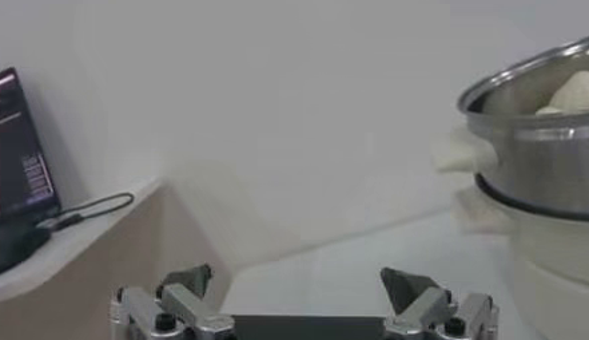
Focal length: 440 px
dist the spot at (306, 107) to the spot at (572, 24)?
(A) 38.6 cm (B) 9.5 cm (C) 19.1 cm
(A) 38.6 cm
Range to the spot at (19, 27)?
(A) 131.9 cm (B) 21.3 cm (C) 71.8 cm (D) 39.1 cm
(C) 71.8 cm
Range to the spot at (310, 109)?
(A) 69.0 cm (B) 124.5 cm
(A) 69.0 cm
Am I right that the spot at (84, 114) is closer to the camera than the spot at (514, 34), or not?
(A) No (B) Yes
(A) No
